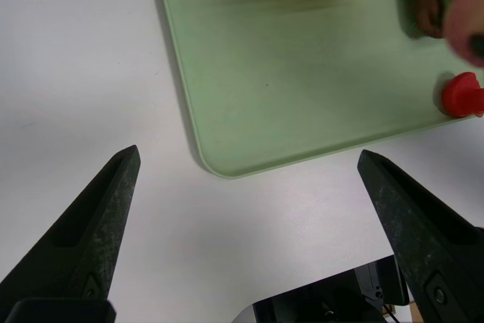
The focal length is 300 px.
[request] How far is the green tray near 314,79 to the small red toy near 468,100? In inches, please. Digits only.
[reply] 7
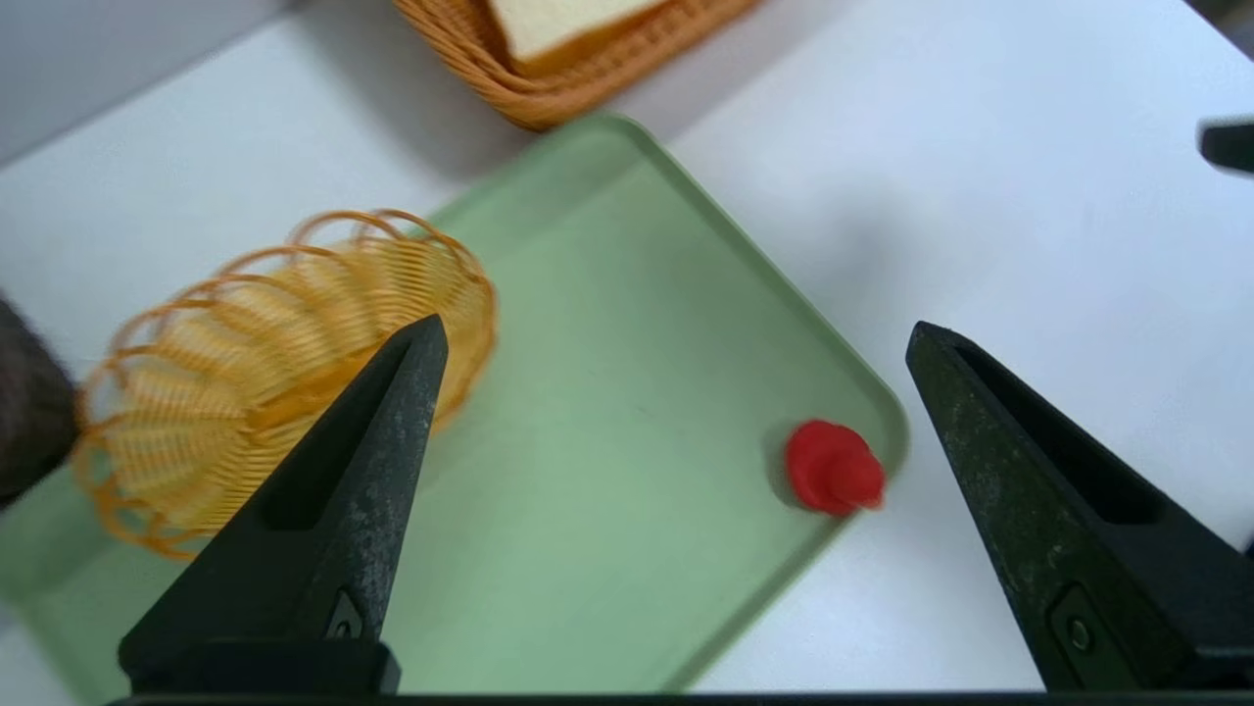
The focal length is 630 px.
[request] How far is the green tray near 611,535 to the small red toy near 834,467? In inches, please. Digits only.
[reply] 5
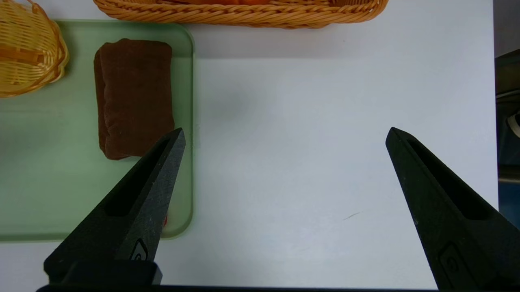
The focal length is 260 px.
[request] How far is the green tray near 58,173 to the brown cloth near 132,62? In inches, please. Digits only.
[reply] 7
